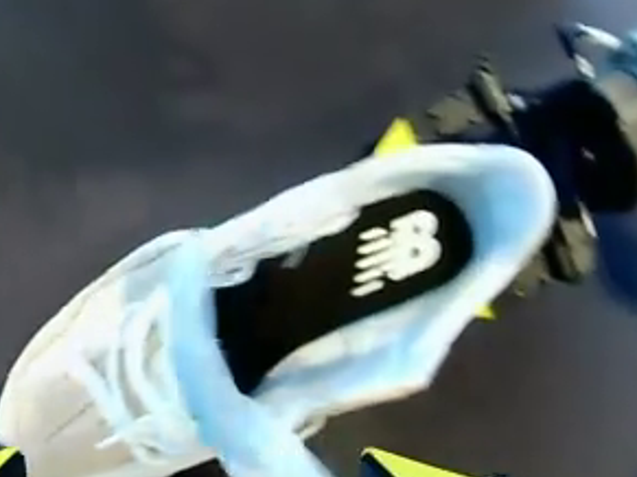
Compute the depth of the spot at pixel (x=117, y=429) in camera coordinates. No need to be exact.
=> 15 centimetres.
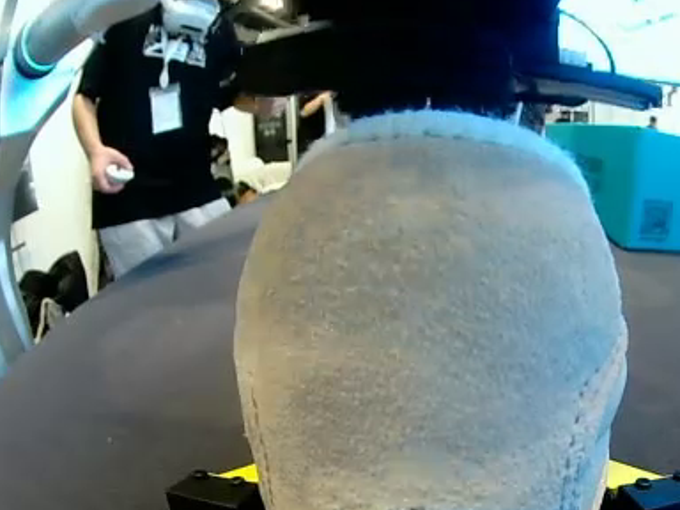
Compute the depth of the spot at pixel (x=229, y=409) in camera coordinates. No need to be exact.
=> 18 centimetres.
